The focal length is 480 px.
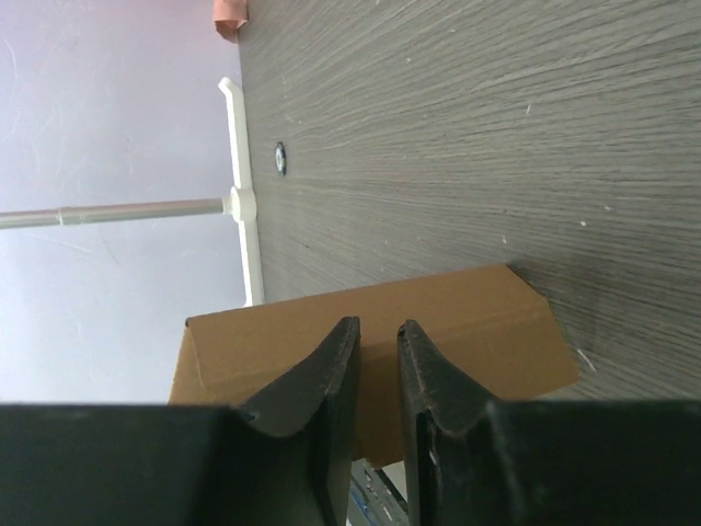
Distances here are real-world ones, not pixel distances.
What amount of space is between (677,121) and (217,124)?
0.743m

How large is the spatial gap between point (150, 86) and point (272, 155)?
28.3 cm

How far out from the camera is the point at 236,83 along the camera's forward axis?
2.368 ft

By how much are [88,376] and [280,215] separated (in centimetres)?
44.2

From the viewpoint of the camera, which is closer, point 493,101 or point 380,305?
point 380,305

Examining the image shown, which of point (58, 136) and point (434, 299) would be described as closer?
point (434, 299)

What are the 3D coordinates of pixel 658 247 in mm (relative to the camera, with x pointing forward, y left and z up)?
(136, -94, 5)

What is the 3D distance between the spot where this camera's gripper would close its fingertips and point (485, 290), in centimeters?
5.9

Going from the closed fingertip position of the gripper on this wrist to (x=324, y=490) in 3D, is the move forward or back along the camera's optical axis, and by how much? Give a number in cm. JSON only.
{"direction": "back", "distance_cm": 7.6}

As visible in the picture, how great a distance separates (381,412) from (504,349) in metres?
0.054

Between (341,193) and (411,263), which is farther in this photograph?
(341,193)

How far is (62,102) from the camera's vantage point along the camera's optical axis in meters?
0.712

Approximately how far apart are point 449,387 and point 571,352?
0.365 feet

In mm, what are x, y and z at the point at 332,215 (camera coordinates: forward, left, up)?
(419, 15, 42)

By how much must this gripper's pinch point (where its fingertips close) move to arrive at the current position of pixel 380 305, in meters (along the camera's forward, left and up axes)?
(0.023, -0.003, 0.005)

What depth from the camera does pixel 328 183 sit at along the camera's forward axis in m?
0.416

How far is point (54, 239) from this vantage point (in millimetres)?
726

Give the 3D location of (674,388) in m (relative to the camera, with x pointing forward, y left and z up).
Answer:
(0.137, -0.100, -0.039)

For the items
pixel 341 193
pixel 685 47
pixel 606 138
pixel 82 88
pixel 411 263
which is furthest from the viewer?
pixel 82 88

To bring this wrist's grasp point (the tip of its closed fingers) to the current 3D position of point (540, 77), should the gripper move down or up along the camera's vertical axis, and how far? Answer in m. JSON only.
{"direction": "up", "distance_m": 0.089}

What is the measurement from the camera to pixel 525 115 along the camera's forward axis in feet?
0.599

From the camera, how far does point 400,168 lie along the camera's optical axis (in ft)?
0.944

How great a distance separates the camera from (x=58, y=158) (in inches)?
28.56

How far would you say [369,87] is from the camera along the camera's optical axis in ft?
1.026

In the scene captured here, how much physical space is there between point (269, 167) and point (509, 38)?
0.476m

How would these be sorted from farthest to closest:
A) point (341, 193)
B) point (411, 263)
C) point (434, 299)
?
point (341, 193)
point (411, 263)
point (434, 299)

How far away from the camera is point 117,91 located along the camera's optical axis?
0.730m
